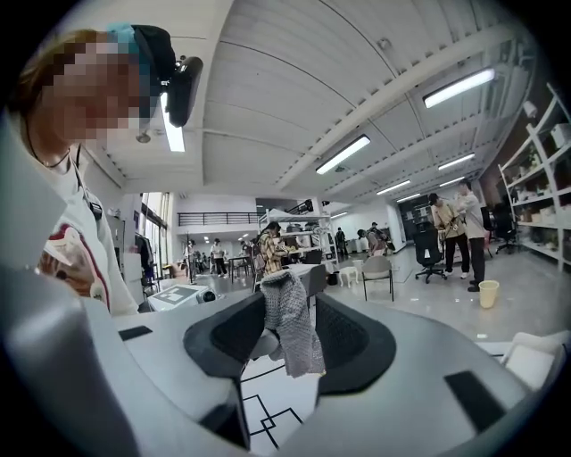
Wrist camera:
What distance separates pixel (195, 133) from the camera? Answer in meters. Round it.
1.41 m
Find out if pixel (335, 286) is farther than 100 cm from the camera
yes
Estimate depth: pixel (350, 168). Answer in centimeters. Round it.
334 cm
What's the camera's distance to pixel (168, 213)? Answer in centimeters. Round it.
532 cm
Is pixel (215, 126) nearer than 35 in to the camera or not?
no
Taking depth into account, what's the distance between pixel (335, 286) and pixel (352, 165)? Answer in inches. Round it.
126 in
